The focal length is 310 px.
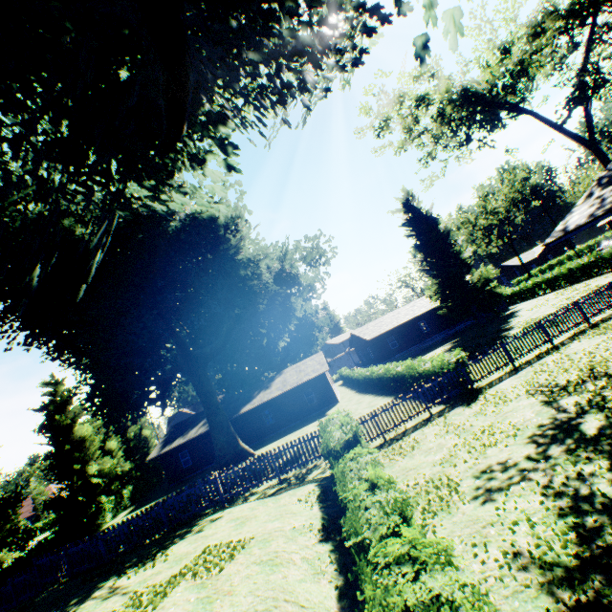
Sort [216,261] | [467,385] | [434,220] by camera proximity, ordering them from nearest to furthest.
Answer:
[467,385] → [216,261] → [434,220]

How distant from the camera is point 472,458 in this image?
348 inches

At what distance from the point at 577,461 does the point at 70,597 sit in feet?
45.3

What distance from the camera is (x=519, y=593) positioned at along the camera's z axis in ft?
15.0

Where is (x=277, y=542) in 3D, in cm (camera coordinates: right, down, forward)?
(-70, 587, 759)

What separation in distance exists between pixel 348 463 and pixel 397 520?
12.1 ft

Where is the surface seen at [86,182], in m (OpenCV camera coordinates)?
(-4.40, -2.48, 6.13)

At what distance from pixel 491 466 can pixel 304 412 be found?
26.1 meters

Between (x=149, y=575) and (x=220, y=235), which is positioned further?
(x=220, y=235)

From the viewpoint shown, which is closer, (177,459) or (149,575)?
(149,575)

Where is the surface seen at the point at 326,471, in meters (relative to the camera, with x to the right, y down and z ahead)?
(0.92, 7.42, 13.69)

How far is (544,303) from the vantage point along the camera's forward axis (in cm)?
2992

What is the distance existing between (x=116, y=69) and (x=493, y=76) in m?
20.7

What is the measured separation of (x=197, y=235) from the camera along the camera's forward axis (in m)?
22.4

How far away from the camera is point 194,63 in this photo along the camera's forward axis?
375 centimetres

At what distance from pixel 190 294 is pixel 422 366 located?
52.1 ft

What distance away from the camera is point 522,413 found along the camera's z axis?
10.0 metres

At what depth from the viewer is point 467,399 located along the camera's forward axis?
45.2ft

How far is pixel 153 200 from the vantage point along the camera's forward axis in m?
5.96

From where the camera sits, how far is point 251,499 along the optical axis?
13.1 metres

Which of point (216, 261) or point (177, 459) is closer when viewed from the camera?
point (216, 261)

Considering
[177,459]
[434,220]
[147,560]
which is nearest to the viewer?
[147,560]

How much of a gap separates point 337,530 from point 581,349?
1266 centimetres
